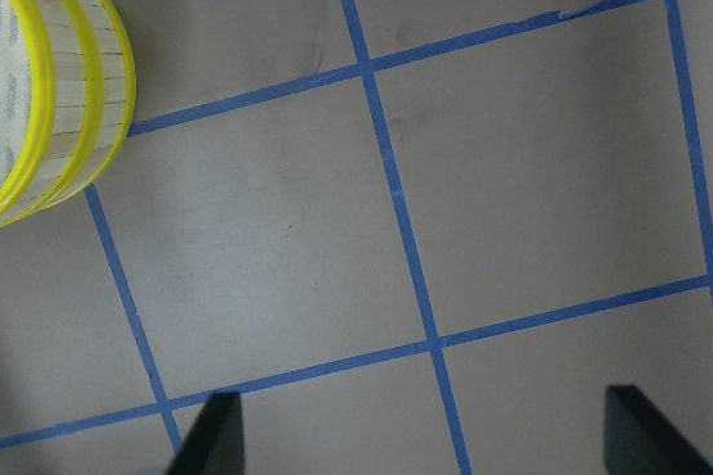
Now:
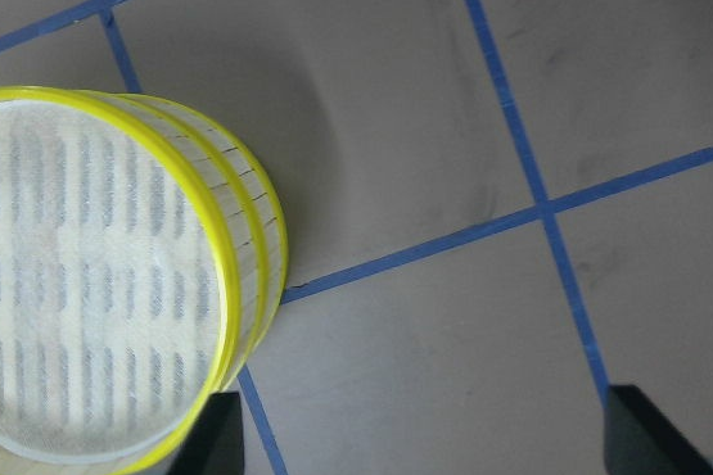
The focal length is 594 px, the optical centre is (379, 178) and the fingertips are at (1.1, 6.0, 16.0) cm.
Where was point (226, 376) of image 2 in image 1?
[49, 175]
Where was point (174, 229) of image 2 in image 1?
[8, 35]
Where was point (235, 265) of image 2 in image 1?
[51, 65]
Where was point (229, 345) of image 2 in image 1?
[40, 136]
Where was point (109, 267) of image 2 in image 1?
out of view
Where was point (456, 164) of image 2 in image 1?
[290, 20]
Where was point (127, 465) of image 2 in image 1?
out of view
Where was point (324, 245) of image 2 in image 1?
[169, 86]
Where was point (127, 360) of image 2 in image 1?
out of view
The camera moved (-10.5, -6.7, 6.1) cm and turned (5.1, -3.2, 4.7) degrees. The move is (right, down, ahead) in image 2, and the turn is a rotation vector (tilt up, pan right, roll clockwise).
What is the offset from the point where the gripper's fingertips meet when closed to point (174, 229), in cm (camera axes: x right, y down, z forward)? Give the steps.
In image 1: (8, 35)
Lens distortion: small
Corrected for the turn = (8, 35) rotated by (-5.1, 3.2, -4.7) degrees = (50, 121)
Disparity in x = 50 - 174 = -124 px
Pixels from centre = 50 - 379 = -329 px
Depth = (focal length * move right - pixels from centre * move ahead) / disparity = (594 * (-10.5) - (-329) * 6.1) / (-124) = (-6237 - (-2006.9)) / (-124) = -4230.1 / (-124) = 34.1 cm
Right of the camera = (x - centre x) * depth / focal length = (174 - 379) * 34.1 / 594 = -11.8 cm
Down from the camera = (y - centre y) * depth / focal length = (229 - 178) * 34.1 / 594 = 2.9 cm
From the fingertips = (right, down, depth) - fingertips = (-11.8, 2.9, 34.1) - (1.1, 6.0, 16.0) = (-12.9, -3.1, 18.1) cm
Between the fingers? no
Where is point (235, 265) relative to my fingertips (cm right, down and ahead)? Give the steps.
In image 1: (51, 65)
Lens distortion: small
Corrected for the turn = (51, 65) rotated by (-5.1, 3.2, -4.7) degrees = (91, 146)
Disparity in x = 91 - 235 = -144 px
Pixels from centre = 91 - 379 = -288 px
Depth = (focal length * move right - pixels from centre * move ahead) / disparity = (594 * (-10.5) - (-288) * 6.1) / (-144) = (-6237 - (-1756.8)) / (-144) = -4480.2 / (-144) = 31.1 cm
Right of the camera = (x - centre x) * depth / focal length = (235 - 379) * 31.1 / 594 = -7.5 cm
Down from the camera = (y - centre y) * depth / focal length = (265 - 178) * 31.1 / 594 = 4.6 cm
From the fingertips = (right, down, depth) - fingertips = (-7.5, 4.6, 31.1) - (1.1, 6.0, 16.0) = (-8.6, -1.4, 15.1) cm
Between the fingers? no
